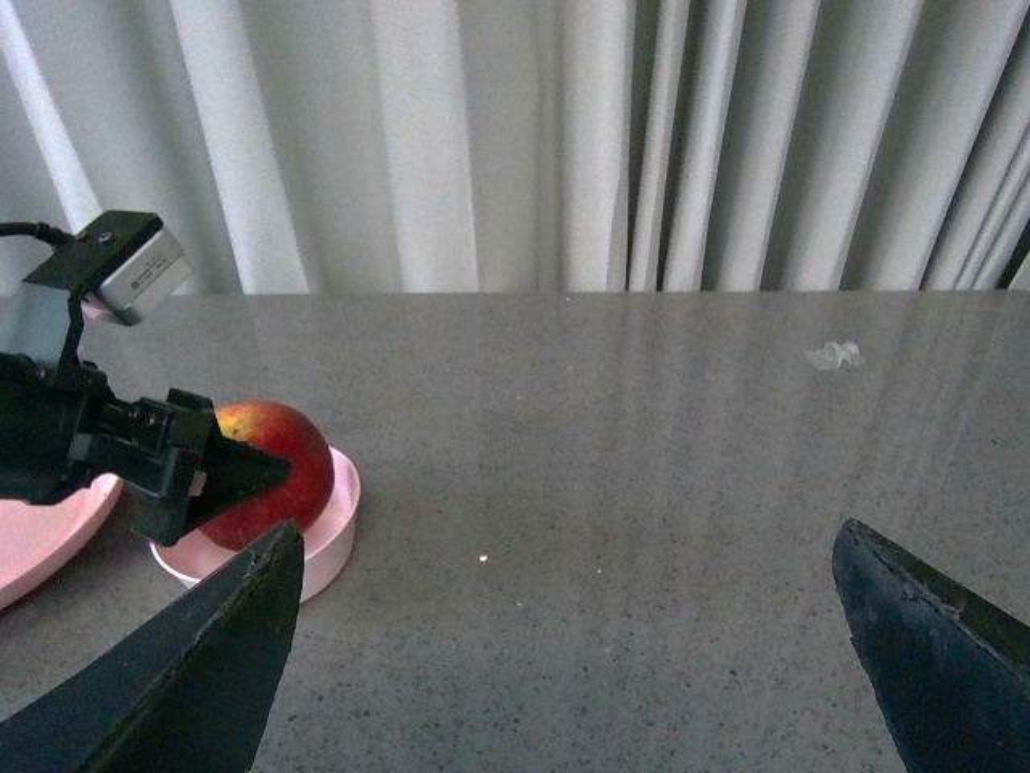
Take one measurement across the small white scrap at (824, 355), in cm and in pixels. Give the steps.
Actual span ≈ 5.2 cm
Edges: (805, 355), (860, 355)
Span in the image = 860 − 805 = 55 px
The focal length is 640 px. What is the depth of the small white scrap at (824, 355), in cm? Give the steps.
Depth = focal length × actual span ÷ span in the image = 640 × 5.2 ÷ 55 = 60.5 cm
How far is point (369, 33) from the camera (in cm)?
58.8
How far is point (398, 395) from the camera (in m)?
0.551
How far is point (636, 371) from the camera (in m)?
0.584
